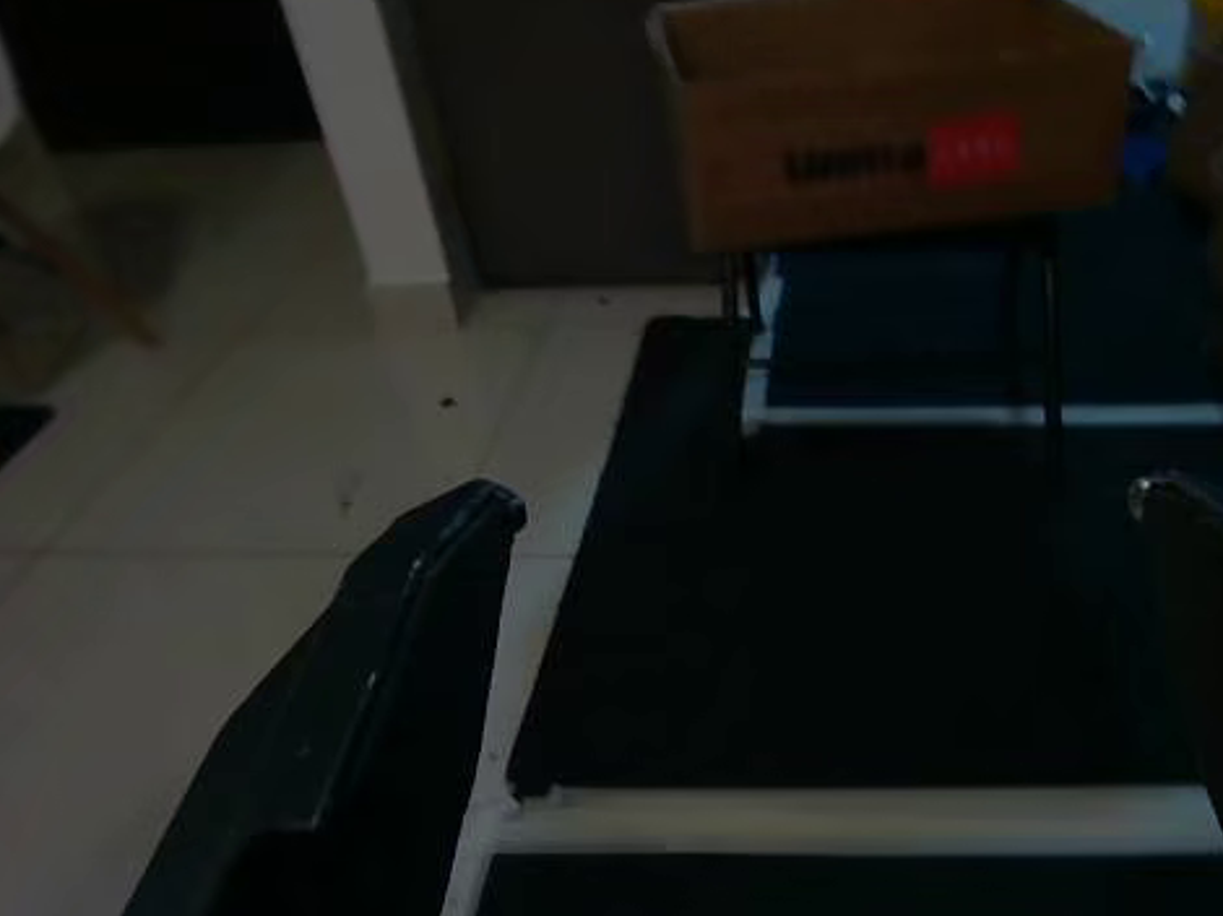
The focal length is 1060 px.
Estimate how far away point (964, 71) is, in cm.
94.7
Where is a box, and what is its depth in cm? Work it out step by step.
Pixel: (886, 105)
Endpoints: (678, 129), (1127, 77)
Size in the image = √((1127 - 678)² + (129 - 77)²) = 452 px
Physical size ≈ 41.8 cm
Depth = focal length × physical size / size in the image = 1060 × 41.8 / 452 = 98.0 cm
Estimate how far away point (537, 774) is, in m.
0.99
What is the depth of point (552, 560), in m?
1.24
